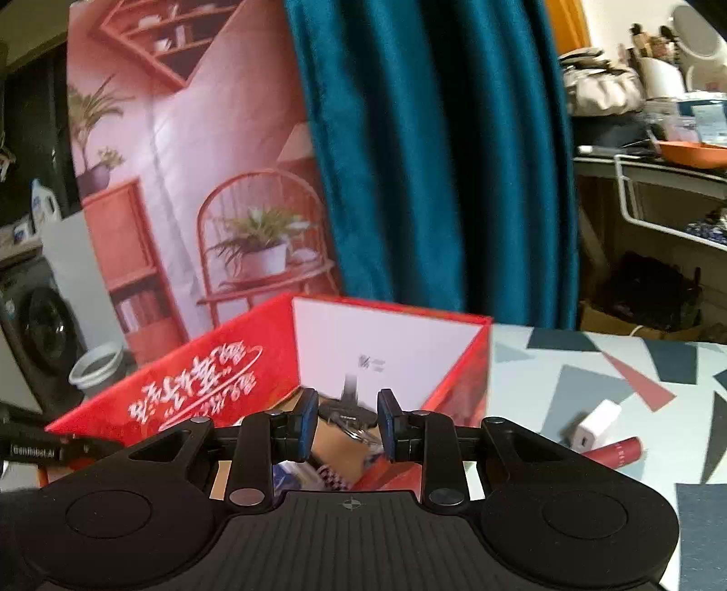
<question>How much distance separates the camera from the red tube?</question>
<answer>The depth of the red tube is 0.206 metres.</answer>
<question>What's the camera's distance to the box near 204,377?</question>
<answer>The camera sees the box near 204,377 at a depth of 0.306 metres.</answer>
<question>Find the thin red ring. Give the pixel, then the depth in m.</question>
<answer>No thin red ring in view, so I can't say.</answer>
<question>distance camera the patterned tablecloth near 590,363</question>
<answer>The patterned tablecloth near 590,363 is at a depth of 0.349 metres.</answer>
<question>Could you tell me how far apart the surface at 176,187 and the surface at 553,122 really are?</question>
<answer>The distance of the surface at 176,187 from the surface at 553,122 is about 0.980 metres.</answer>
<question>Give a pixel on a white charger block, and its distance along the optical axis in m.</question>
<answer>595,425, 0.226 metres</answer>
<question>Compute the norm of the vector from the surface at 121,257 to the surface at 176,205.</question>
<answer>Taking depth into account, the surface at 121,257 and the surface at 176,205 are 0.236 metres apart.</answer>
